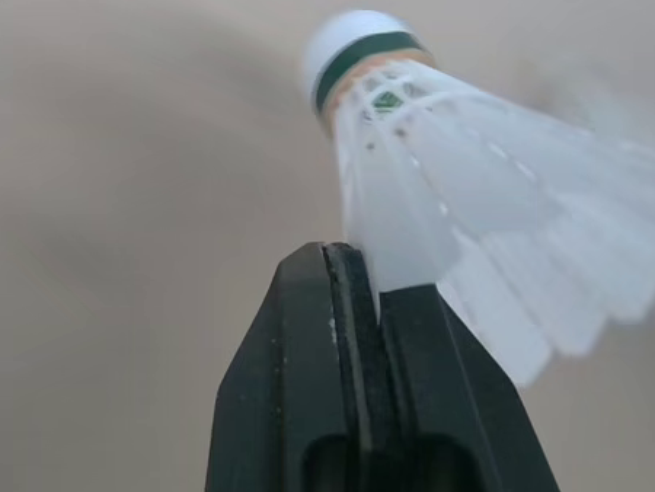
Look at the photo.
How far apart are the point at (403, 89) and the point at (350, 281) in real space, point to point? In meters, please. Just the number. 0.056
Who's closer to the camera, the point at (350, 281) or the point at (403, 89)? point at (350, 281)
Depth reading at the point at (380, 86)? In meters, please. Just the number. 0.114
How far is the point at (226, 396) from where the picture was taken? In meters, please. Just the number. 0.064
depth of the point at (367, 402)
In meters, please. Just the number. 0.062
